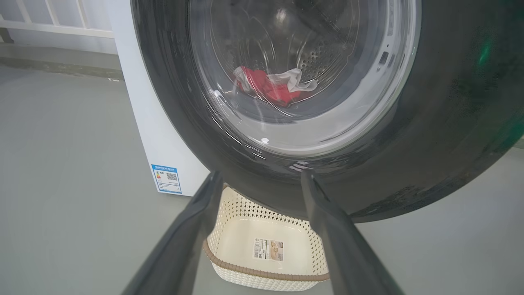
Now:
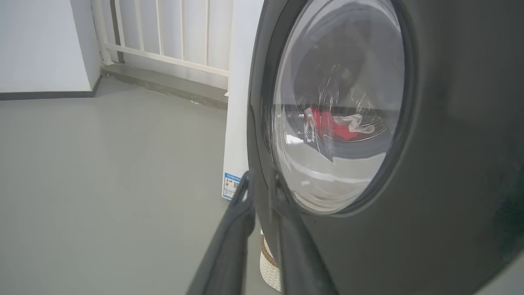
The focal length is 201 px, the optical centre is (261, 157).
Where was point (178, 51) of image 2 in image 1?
[76, 17]
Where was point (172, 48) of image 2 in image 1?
[68, 14]
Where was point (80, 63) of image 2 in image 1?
out of view
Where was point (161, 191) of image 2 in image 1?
[78, 200]
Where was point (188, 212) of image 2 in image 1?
[117, 219]
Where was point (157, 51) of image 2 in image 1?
[49, 21]
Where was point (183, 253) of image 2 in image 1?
[115, 272]
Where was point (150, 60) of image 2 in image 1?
[44, 33]
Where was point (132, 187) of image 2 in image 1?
[36, 204]
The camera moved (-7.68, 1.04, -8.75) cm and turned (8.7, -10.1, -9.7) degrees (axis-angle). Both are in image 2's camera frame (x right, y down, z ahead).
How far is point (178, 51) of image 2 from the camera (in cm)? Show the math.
In image 1: (76, 17)
Lens distortion: too large to triangulate
Depth ≈ 119.4 cm
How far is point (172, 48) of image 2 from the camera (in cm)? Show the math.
In image 1: (68, 14)
Lens distortion: too large to triangulate
Depth ≈ 119.2 cm
